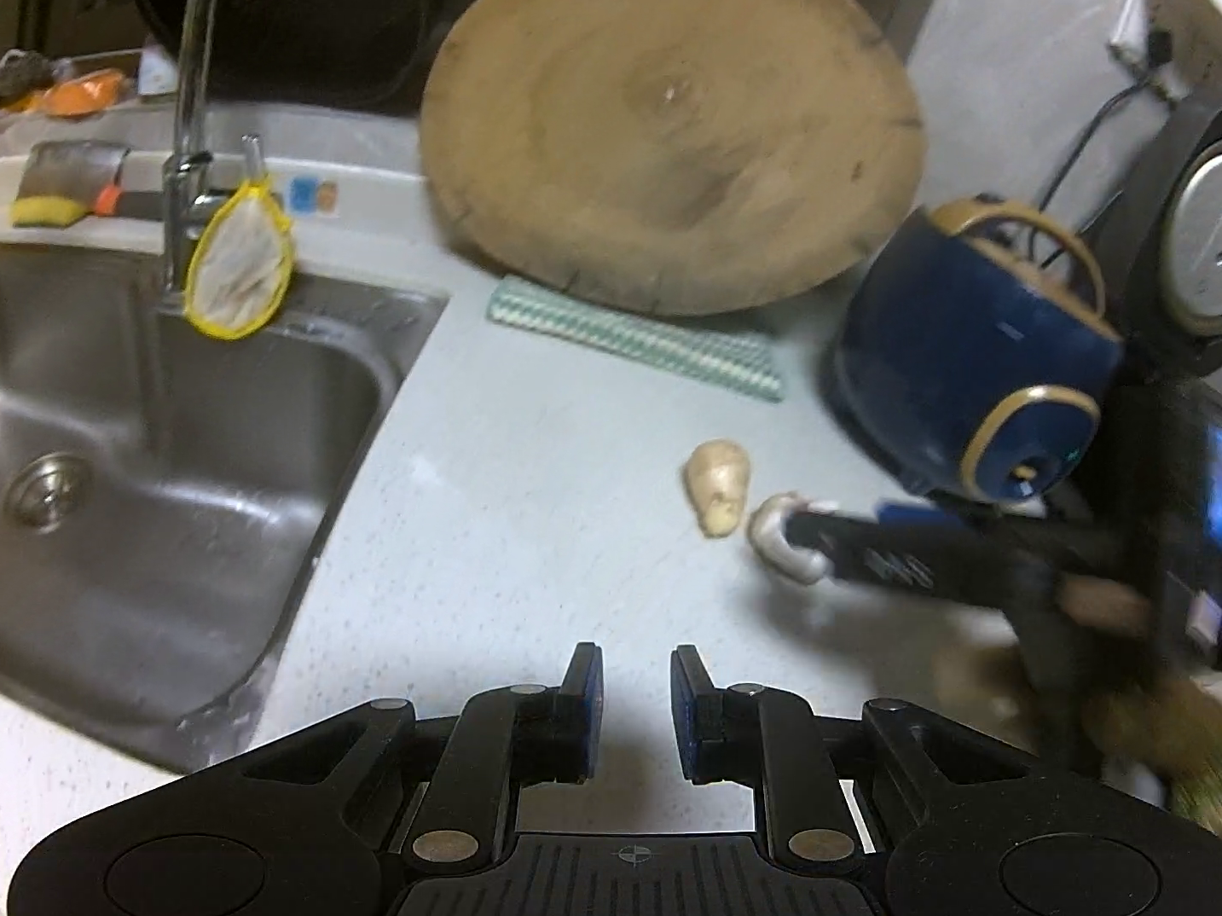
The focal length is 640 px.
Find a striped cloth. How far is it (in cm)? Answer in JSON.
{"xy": [639, 341], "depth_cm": 45.9}
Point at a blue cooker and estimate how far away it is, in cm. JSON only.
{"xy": [972, 354], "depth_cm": 36.1}
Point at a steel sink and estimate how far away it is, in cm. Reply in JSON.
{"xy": [119, 422], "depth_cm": 48.1}
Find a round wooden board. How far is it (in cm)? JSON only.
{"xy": [674, 124], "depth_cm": 42.1}
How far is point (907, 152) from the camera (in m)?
0.418
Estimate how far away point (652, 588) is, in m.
0.310
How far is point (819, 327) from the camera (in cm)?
58.9
